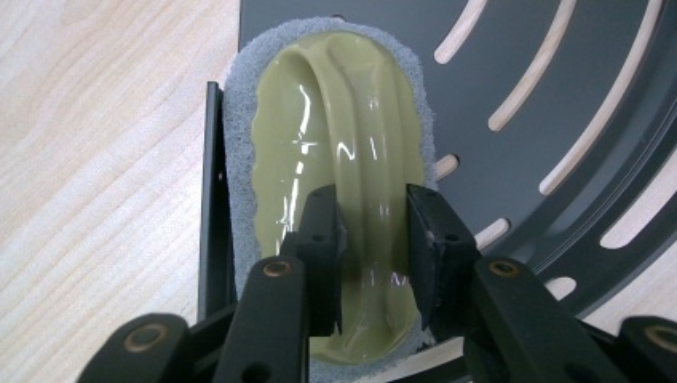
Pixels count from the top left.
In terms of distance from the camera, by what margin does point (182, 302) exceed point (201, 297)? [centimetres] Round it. 5 centimeters
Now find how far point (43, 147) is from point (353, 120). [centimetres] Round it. 15 centimeters
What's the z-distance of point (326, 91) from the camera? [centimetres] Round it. 9 centimeters
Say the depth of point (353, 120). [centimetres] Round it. 9 centimeters
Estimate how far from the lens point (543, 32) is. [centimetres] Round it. 16 centimeters
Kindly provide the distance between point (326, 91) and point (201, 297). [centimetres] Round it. 8 centimeters
